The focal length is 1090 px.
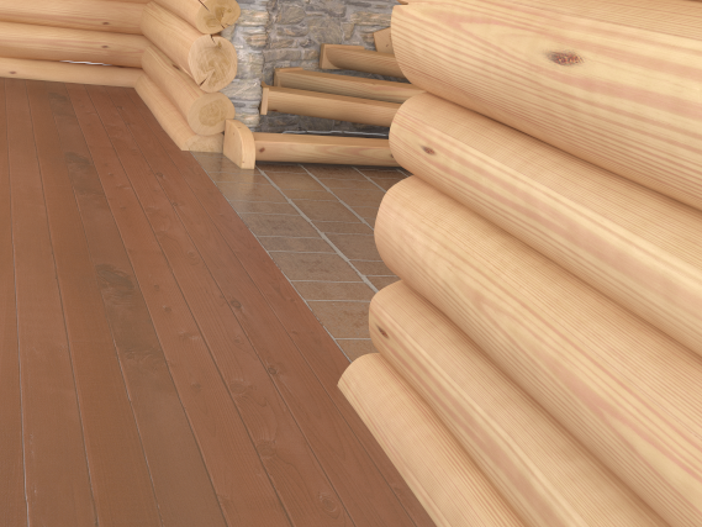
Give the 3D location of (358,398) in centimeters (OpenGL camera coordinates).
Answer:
(3, -51, -412)

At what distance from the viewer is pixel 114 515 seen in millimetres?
3177

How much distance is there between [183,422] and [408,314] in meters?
0.90

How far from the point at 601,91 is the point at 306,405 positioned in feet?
6.27

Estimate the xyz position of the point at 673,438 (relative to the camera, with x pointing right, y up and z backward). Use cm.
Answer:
(69, -37, -232)

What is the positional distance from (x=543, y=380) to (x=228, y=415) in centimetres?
147

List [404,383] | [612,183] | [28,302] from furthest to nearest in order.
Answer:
[28,302] → [404,383] → [612,183]

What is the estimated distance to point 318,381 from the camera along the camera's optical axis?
4.34 metres

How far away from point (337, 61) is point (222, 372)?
230 inches

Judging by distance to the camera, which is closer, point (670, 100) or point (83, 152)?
point (670, 100)

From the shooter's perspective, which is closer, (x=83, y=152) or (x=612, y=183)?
(x=612, y=183)

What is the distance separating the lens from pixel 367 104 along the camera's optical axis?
348 inches

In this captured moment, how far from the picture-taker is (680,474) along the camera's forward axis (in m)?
2.27

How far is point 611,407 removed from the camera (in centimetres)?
253

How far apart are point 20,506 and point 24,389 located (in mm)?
843

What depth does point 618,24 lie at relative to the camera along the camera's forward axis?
2.68 metres

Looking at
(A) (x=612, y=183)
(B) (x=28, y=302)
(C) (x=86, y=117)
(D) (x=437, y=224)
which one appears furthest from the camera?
(C) (x=86, y=117)

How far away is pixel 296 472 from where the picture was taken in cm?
358

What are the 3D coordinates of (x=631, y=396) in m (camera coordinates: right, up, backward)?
(0.64, -0.30, -2.49)

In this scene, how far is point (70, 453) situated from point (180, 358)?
3.10ft

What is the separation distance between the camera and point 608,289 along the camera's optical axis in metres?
2.69

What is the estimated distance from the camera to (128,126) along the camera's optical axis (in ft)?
29.9

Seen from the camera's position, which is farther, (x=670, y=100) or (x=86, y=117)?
(x=86, y=117)
